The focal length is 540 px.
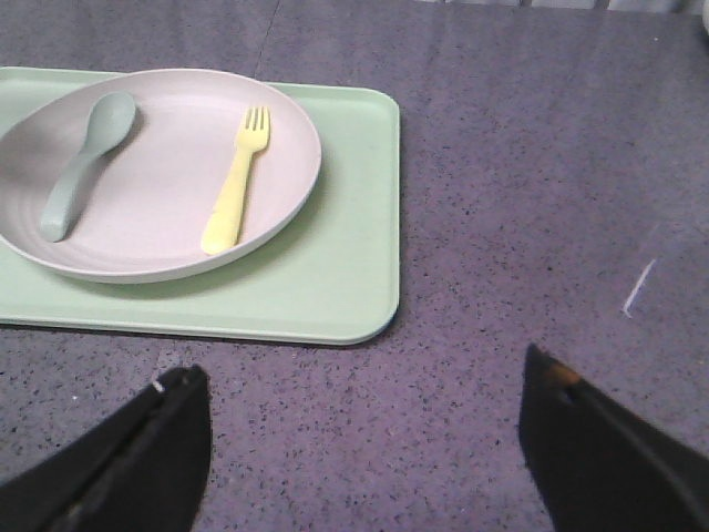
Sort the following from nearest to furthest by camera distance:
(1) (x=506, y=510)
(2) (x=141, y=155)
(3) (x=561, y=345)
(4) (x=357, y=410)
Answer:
(1) (x=506, y=510)
(4) (x=357, y=410)
(3) (x=561, y=345)
(2) (x=141, y=155)

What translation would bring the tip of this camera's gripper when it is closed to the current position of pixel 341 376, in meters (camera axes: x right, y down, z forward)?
(-0.008, 0.035, 0.181)

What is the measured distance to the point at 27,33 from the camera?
21.50 inches

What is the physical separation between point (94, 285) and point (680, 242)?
38.3 cm

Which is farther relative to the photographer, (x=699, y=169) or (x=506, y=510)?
(x=699, y=169)

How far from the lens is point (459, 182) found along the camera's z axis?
0.41 metres

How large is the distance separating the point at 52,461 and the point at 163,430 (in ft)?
0.06

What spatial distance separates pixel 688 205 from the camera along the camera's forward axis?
0.40 meters

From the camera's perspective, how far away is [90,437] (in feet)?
0.28

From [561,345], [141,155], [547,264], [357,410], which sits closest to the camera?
[357,410]

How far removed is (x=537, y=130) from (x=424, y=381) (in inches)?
10.37

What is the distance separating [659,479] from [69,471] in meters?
0.08

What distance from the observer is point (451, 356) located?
308 mm

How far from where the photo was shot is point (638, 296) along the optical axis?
341 millimetres

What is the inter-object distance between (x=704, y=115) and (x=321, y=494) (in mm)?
455

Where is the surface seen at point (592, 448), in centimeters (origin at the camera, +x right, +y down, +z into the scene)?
(3.7, 3.0, 8.5)

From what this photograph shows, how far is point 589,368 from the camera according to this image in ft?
1.00

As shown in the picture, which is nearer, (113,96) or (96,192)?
(96,192)

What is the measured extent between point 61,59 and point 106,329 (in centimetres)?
32.9

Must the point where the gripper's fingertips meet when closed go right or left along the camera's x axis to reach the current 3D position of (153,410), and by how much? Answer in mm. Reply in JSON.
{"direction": "left", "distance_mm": 36}

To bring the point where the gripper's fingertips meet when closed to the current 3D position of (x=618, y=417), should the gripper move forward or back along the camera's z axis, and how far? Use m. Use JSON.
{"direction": "back", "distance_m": 0.030}

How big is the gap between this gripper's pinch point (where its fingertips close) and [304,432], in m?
0.17

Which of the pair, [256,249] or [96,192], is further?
[96,192]

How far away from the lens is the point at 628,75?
52.2cm

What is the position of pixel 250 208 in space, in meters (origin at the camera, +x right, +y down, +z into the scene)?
(-0.070, -0.031, 0.382)

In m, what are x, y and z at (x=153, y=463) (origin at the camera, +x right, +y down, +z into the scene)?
(-0.032, 0.034, 0.089)

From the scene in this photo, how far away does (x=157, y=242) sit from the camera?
0.36m
